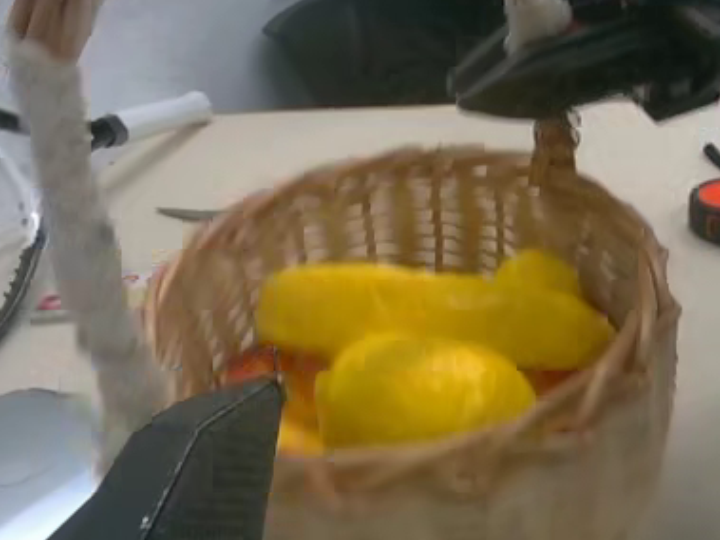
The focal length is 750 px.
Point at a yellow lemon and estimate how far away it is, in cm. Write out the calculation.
Position in the image: (394, 388)
Opposite edges: (318, 392), (527, 380)
Apparent size = √((527 − 318)² + (392 − 380)²) = 209 px
True size ≈ 7.8 cm
Depth = focal length × true size ÷ apparent size = 750 × 7.8 ÷ 209 = 28.0 cm
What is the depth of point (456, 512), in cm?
19.8
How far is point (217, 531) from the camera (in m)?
0.076
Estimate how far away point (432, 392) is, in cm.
25.5
